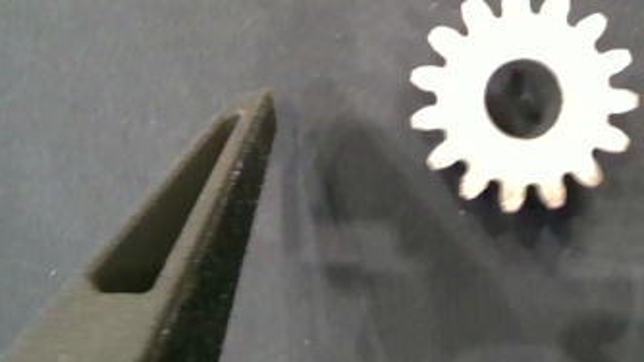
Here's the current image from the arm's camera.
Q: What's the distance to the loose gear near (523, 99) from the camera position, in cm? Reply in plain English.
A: It's 13.3 centimeters away.
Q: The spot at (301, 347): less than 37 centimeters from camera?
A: yes
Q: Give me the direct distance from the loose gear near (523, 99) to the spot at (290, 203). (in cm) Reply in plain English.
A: They're about 5.8 centimeters apart.
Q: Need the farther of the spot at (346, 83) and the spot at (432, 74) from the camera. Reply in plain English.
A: The spot at (346, 83) is more distant.
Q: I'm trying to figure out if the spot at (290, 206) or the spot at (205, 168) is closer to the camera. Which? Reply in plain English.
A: It's the spot at (205, 168).
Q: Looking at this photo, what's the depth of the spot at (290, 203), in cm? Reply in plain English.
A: Its depth is about 14.9 centimeters.
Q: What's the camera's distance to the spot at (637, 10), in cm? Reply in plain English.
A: Somewhere near 13.2 centimeters.
